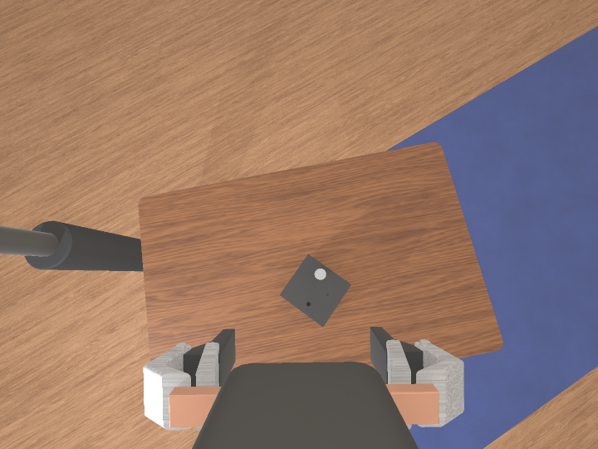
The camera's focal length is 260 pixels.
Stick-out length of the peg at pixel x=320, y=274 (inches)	0.8 in
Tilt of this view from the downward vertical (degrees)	11 degrees
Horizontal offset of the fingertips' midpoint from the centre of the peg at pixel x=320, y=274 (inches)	1.9 in
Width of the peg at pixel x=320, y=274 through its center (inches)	0.6 in
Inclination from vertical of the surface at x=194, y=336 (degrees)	90 degrees
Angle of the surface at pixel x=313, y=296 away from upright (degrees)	90 degrees
